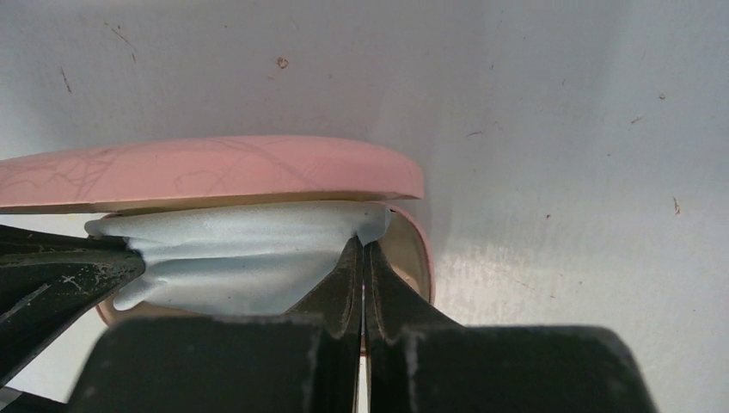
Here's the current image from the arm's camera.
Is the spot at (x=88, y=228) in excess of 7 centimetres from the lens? yep
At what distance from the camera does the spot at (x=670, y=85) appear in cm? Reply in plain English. I'd estimate 11.0 centimetres.
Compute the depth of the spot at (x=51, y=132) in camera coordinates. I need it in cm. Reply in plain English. The camera is 17.6 centimetres from the spot at (x=51, y=132).
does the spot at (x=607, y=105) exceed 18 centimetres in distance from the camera nope
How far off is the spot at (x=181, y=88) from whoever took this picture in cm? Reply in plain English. Close to 14.9 centimetres.
